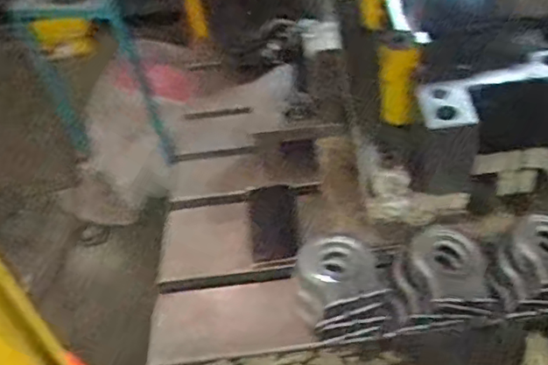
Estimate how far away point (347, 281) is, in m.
0.74
